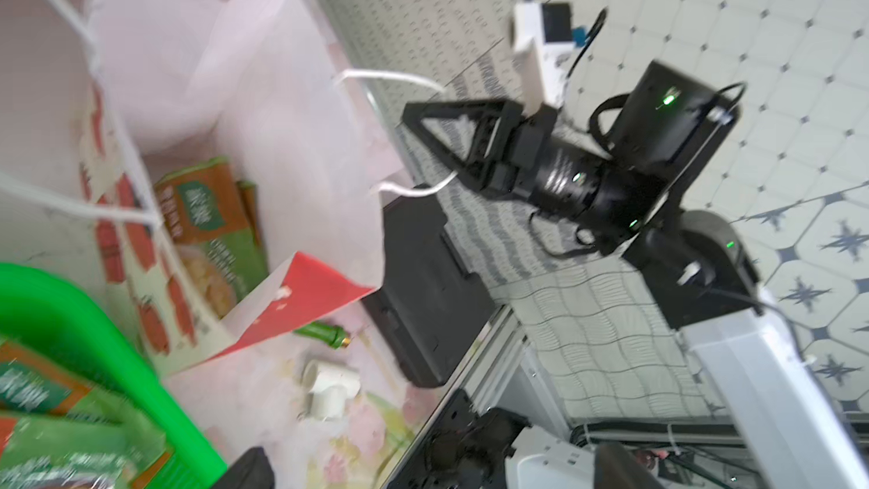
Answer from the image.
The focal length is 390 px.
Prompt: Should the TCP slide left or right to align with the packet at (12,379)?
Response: left

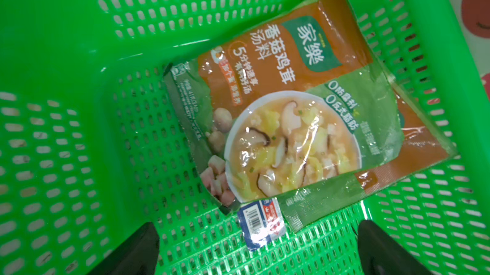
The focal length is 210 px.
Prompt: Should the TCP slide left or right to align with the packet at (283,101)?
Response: right

